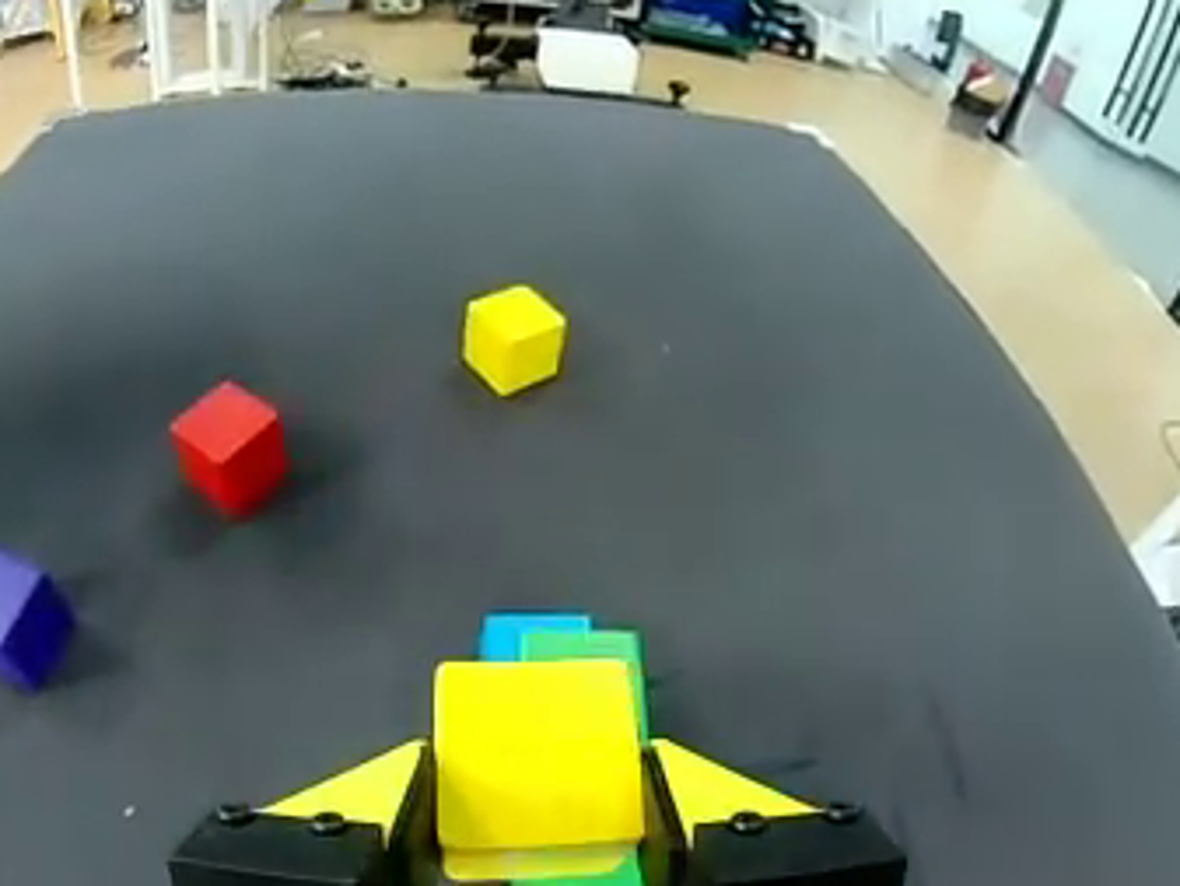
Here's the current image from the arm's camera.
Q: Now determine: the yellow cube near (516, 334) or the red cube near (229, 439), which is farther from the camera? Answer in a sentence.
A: In this photo, of the yellow cube near (516, 334) and the red cube near (229, 439), the more distant one is the yellow cube.
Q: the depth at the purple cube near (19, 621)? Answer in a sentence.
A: The depth at the purple cube near (19, 621) is 17.8 cm.
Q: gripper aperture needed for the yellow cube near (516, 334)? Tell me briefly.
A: Edge to edge, the yellow cube near (516, 334) spans 4.2 cm.
